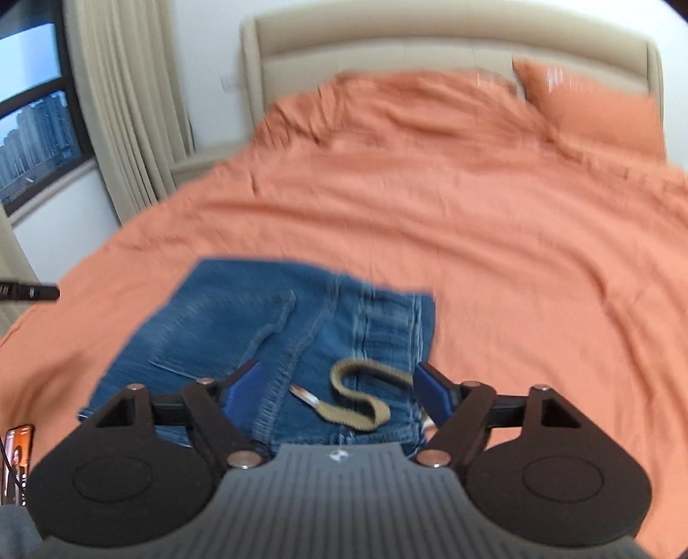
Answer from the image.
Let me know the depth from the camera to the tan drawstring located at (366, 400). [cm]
Around 21.2 centimetres.
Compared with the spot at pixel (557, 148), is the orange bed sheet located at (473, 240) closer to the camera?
Yes.
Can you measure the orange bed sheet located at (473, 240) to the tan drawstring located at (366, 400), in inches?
Approximately 12.0 inches.
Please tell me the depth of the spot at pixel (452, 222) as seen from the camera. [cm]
About 45.8 centimetres from the camera.
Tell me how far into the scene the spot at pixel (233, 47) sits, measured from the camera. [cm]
The depth is 118.2 centimetres.
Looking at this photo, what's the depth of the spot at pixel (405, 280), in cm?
Estimated at 37.5 centimetres.
